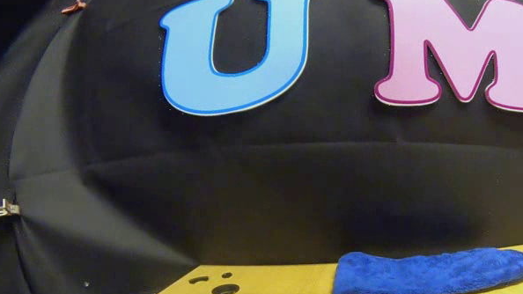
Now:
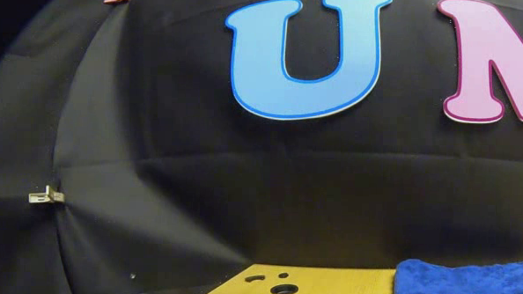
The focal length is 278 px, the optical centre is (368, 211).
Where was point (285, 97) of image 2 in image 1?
[212, 92]
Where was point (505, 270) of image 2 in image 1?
[453, 259]
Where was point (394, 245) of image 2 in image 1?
[335, 238]
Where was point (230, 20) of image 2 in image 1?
[164, 20]
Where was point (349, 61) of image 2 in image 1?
[275, 51]
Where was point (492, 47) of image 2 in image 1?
[428, 26]
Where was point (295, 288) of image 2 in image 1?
[236, 287]
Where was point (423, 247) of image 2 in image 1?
[366, 239]
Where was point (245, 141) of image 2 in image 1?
[177, 140]
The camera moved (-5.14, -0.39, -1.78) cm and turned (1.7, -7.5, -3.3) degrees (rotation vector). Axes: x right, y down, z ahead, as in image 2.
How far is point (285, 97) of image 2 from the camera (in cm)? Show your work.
In image 1: (212, 92)
Lens distortion: too large to triangulate
Estimated depth ≈ 42.3 cm
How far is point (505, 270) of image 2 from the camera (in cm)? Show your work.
In image 1: (453, 259)
Lens distortion: too large to triangulate
Estimated depth ≈ 48.8 cm
